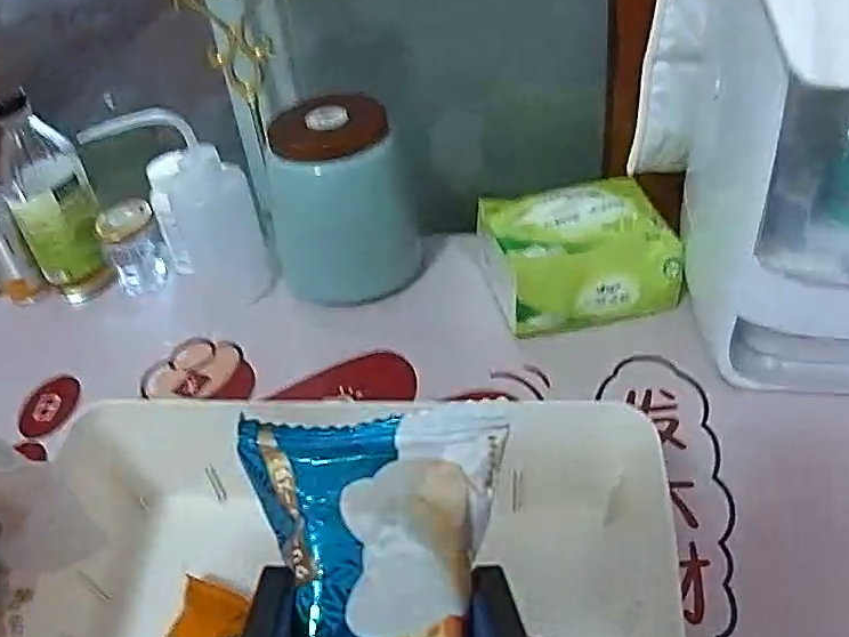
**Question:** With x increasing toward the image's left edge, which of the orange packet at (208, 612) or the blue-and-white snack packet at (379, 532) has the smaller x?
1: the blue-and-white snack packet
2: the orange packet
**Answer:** 1

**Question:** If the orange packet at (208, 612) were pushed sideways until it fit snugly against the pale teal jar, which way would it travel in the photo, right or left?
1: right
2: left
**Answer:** 1

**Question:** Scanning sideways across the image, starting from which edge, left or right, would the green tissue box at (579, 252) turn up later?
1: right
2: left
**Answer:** 2

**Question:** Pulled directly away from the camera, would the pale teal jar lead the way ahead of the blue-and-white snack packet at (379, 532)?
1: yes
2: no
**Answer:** 1

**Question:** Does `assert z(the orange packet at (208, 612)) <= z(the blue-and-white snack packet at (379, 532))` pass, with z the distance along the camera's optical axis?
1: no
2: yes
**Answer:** 1

